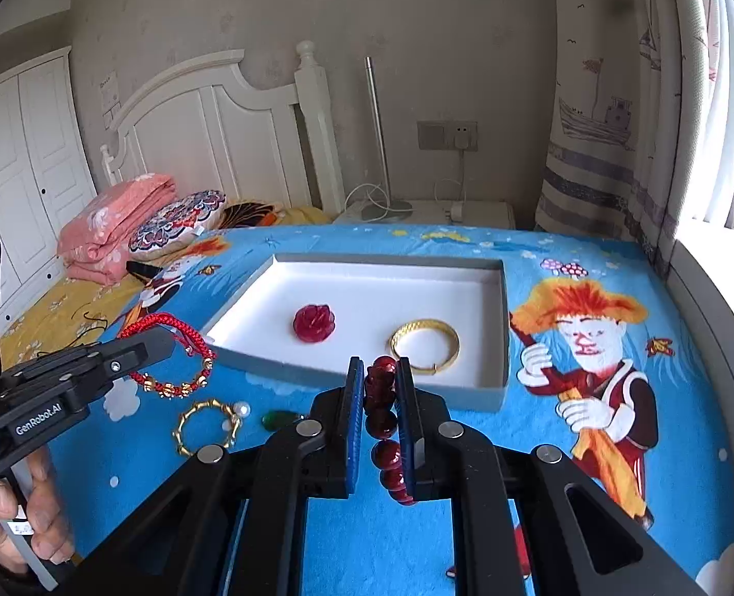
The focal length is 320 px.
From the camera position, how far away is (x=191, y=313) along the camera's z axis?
1.303 feet

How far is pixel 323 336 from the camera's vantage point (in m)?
0.309

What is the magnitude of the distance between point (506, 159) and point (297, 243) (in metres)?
0.684

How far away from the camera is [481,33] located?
594 mm

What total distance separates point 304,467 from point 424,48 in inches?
38.35

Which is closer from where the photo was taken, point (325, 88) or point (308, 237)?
point (308, 237)

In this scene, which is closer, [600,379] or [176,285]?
[600,379]

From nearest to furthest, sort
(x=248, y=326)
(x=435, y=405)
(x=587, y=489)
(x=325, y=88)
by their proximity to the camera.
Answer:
(x=587, y=489), (x=435, y=405), (x=248, y=326), (x=325, y=88)

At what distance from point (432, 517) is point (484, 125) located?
3.022ft

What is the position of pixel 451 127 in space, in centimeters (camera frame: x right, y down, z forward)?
(24.1, -49.4, 80.4)

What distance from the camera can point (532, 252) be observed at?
383 millimetres

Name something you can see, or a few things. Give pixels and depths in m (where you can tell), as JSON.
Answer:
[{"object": "pearl", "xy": [241, 409], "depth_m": 0.249}, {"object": "green stone", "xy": [279, 420]}, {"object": "red rose ornament", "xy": [314, 322], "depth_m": 0.307}, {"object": "dark red bead bracelet", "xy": [381, 424]}, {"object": "shallow white tray", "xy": [253, 311], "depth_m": 0.370}, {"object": "red cord bracelet", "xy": [173, 357]}]

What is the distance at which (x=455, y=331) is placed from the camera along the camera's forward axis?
27.9 cm

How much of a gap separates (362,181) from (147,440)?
94.6cm

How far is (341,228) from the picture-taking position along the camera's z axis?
51.5 centimetres

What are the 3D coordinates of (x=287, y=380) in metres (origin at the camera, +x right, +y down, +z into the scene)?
(-0.072, 0.076, 0.276)

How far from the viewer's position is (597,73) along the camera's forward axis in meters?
0.351

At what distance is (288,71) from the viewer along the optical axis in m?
0.824
